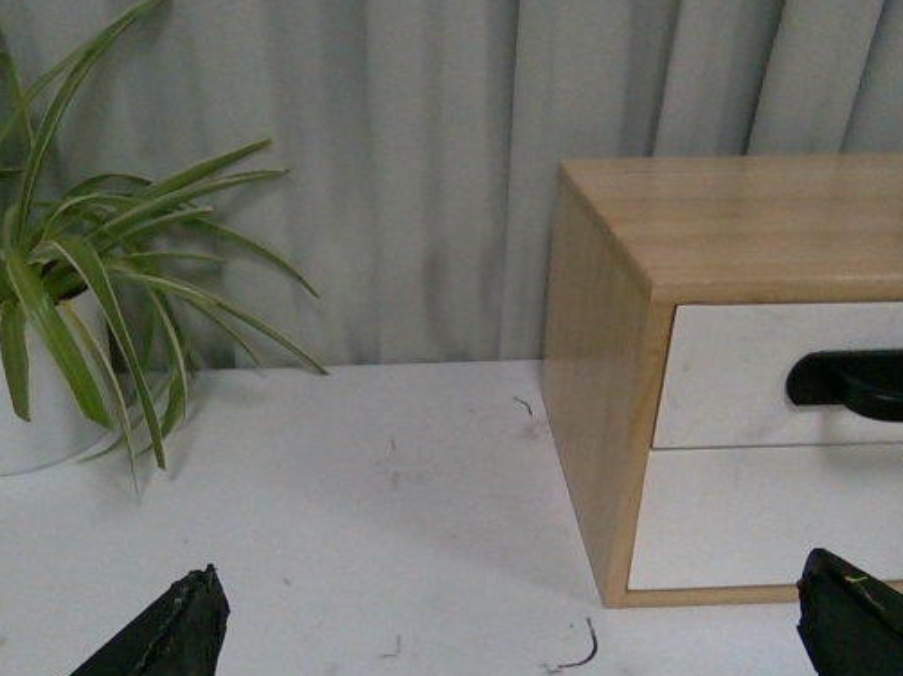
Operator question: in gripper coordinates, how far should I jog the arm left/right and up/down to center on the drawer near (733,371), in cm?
right by 13.7 centimeters; down by 8.5 centimeters
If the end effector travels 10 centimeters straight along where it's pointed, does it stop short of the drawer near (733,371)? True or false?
true
